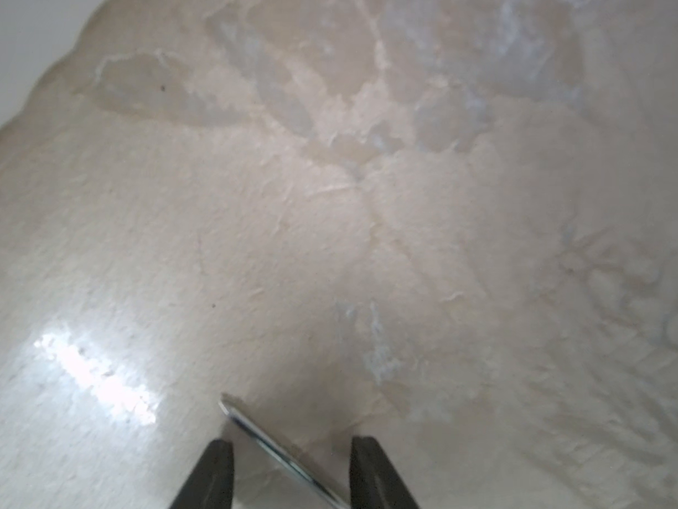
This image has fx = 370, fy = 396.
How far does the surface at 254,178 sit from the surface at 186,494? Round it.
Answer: 0.06 meters
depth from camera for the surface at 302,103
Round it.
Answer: 0.09 meters
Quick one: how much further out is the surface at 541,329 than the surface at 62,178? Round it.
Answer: 0.03 meters
